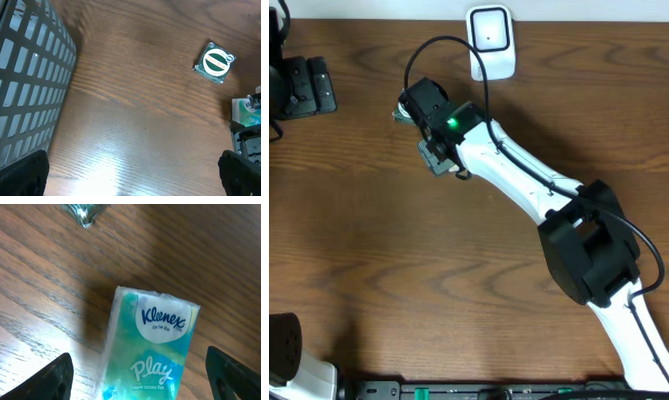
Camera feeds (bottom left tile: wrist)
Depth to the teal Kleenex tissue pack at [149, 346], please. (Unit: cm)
9.7 centimeters
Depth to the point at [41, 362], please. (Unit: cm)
12.0 centimeters
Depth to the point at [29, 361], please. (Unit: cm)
11.8 centimeters
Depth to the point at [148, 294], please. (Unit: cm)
9.7 centimeters
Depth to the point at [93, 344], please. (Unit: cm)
12.4 centimeters
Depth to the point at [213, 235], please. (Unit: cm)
13.2 centimeters
